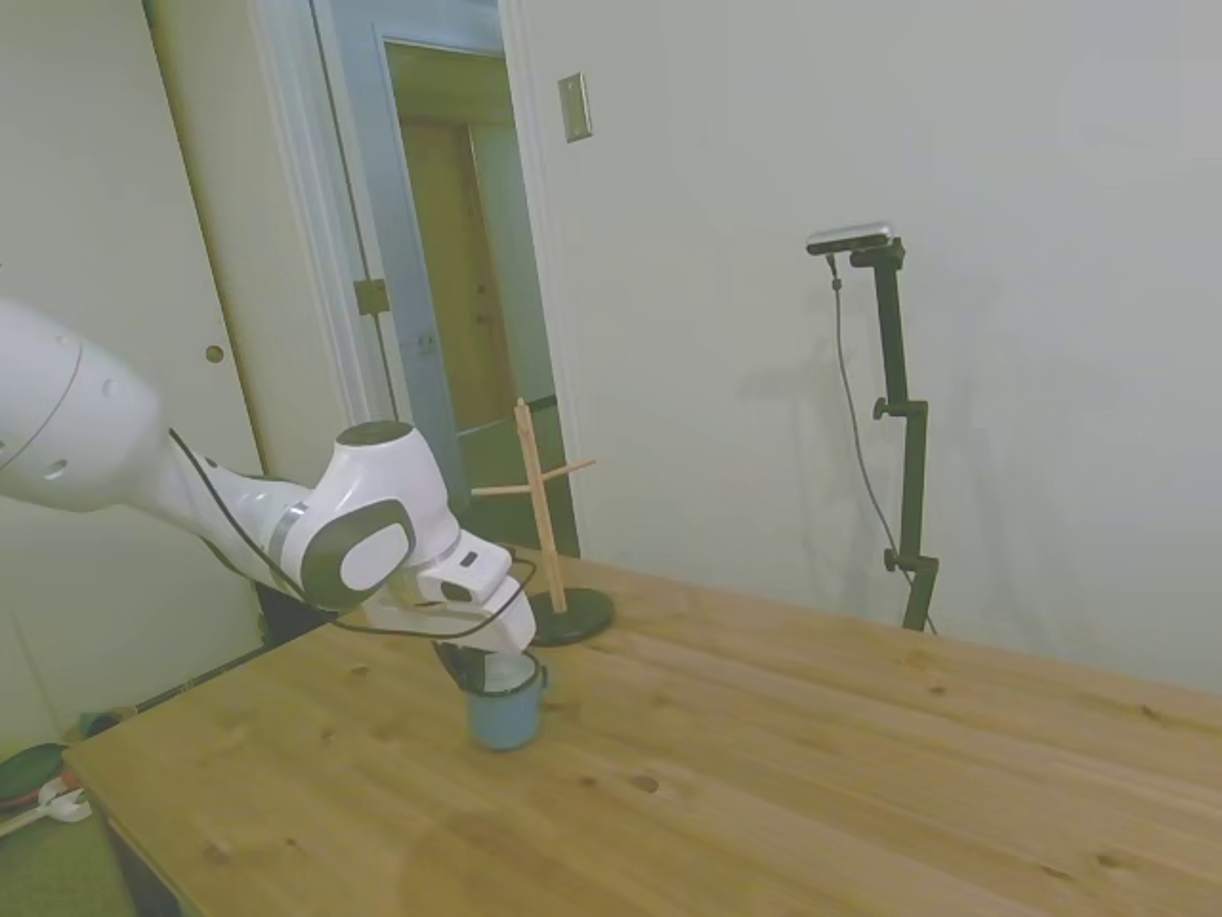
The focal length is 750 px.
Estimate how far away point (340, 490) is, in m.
0.65
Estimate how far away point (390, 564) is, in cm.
65.9
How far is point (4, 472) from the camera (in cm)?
44.0
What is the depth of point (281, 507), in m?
0.66
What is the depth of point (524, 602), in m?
0.76
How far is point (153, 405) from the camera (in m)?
0.49
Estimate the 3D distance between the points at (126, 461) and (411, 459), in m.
0.24
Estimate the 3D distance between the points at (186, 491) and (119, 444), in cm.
16.8
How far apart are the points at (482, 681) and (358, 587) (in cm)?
26.7
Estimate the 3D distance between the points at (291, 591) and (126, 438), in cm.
21.2
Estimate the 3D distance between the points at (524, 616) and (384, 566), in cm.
16.4
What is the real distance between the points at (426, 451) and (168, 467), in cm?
20.9
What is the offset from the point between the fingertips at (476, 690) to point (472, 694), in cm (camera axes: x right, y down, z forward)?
-0.2, 0.0, -1.4
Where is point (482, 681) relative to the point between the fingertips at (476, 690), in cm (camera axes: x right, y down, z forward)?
0.8, -1.4, -1.0
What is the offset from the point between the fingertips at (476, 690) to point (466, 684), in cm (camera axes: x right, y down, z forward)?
-0.7, -1.3, -2.0
